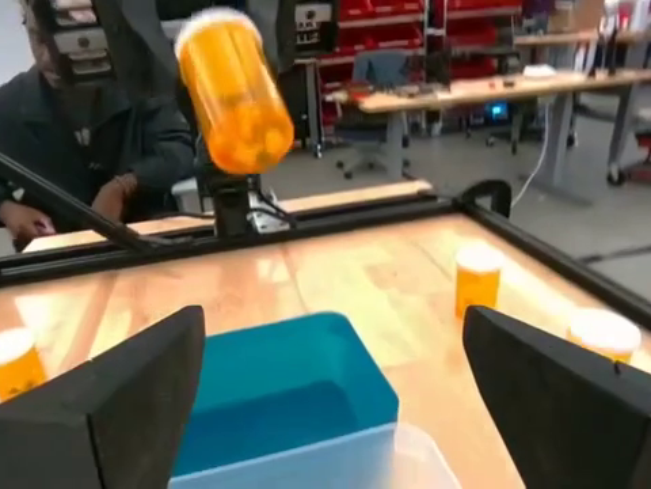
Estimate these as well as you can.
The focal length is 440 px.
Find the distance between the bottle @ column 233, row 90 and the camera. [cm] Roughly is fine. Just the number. 18
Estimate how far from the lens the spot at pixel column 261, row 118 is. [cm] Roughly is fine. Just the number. 18
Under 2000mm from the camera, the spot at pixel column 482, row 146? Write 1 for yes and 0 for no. 0
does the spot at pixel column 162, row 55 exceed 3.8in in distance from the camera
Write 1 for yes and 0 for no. 1
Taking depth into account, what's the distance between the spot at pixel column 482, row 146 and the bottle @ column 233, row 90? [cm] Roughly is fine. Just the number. 439
